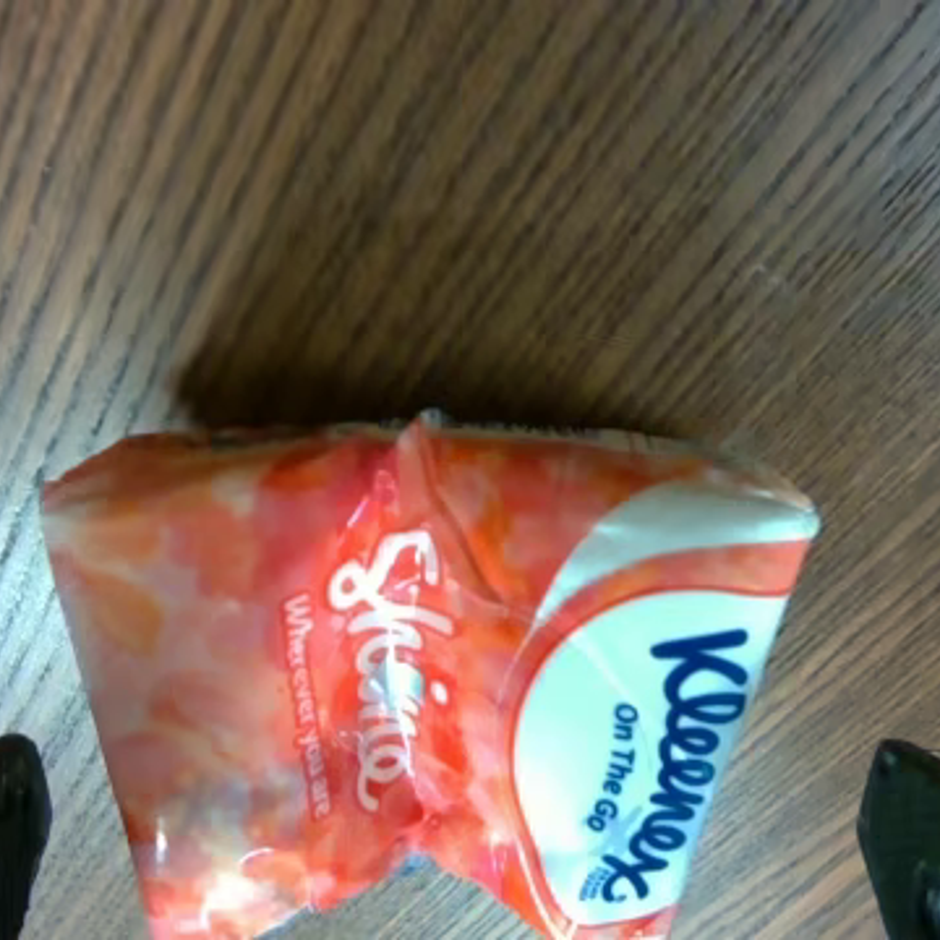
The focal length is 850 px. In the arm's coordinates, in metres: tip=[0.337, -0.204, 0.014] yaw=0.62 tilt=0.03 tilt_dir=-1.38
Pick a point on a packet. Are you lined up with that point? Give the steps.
Packet: at (424, 625)
Where the gripper would land: (452, 779)
Offset right in the picture ≈ -0.002 m
Offset up in the picture ≈ 0.023 m
Picture right, in the arm's axes = (cos(yaw), sin(yaw)) = (cos(0.62), sin(0.62)) = (0.814, 0.581)
Picture up, in the arm's axes = (-sin(yaw), cos(yaw)) = (-0.581, 0.814)
Move = offset right * picture right + offset up * picture up = -0.002 * (0.814, 0.581) + 0.023 * (-0.581, 0.814) = (-0.015, 0.018) m
Target = tip + move = (0.337, -0.204) + (-0.015, 0.018) = (0.322, -0.186) m
Distance to move = sqrt((-0.015)^2 + 0.018^2) = 0.023 m
Lined up (within 0.02 m)? 0.023 >= 0.02, so no
